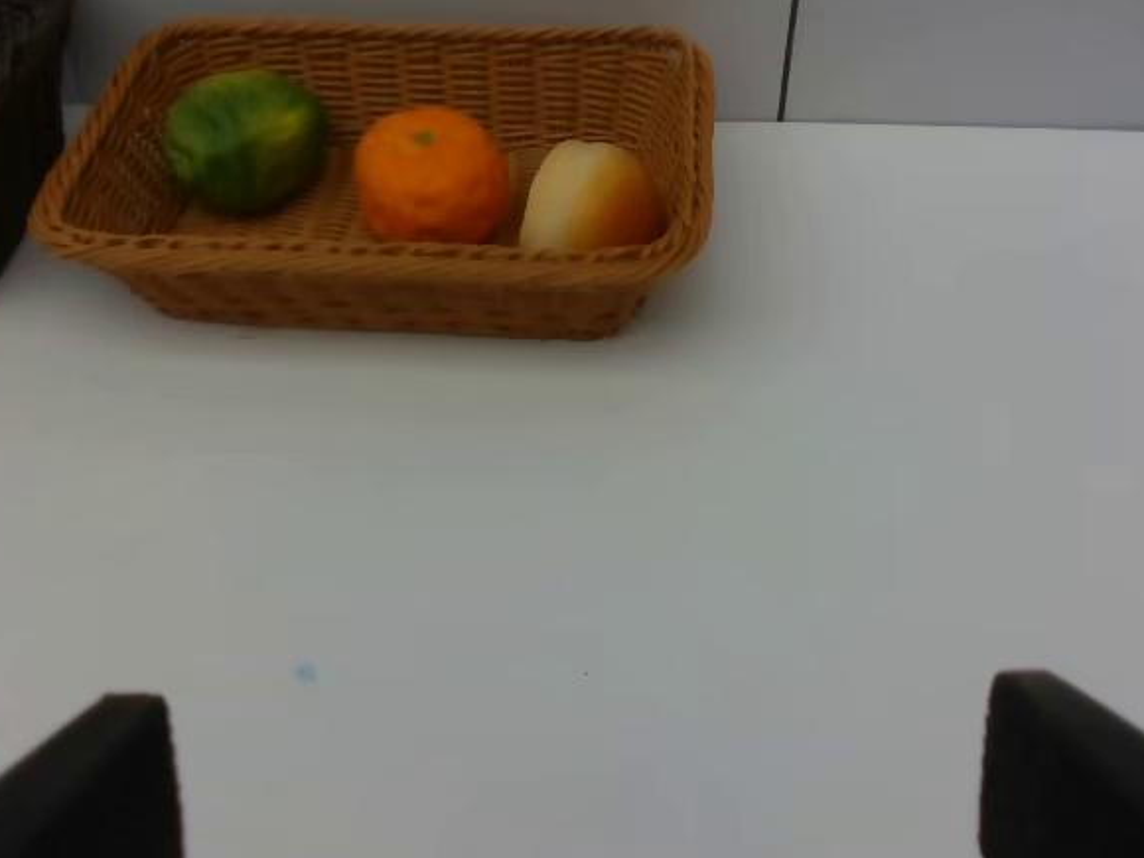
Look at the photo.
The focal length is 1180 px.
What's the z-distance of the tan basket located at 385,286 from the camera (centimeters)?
51.6 centimeters

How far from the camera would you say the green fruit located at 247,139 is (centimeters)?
56.4 centimeters

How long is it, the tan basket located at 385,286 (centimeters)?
29.7 centimeters

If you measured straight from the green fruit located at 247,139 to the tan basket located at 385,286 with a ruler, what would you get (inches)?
4.5 inches

